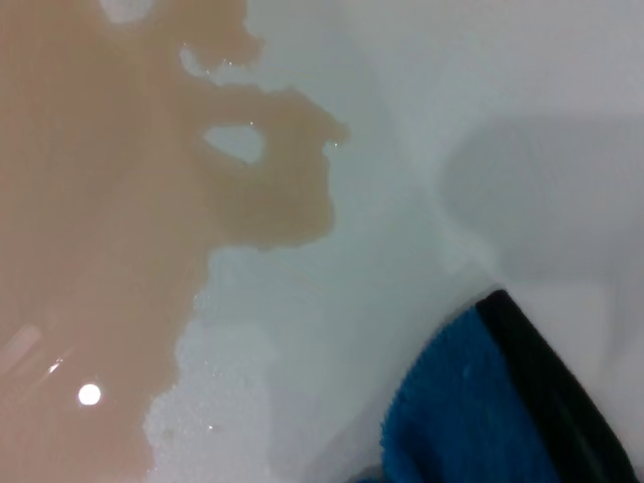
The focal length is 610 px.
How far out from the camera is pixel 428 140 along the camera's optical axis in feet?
0.618

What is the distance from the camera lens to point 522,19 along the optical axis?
19.2 centimetres

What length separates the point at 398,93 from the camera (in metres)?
0.188

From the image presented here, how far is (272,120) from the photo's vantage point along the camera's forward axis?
18.4 centimetres

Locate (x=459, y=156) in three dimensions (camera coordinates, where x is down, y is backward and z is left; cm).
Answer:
(-2.7, -18.9, -4.0)

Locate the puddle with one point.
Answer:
[101,201]

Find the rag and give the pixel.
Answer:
(483, 413)

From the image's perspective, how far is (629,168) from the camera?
0.635ft

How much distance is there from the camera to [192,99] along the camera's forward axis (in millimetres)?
183

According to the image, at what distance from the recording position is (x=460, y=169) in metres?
0.189

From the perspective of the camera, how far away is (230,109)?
183 millimetres
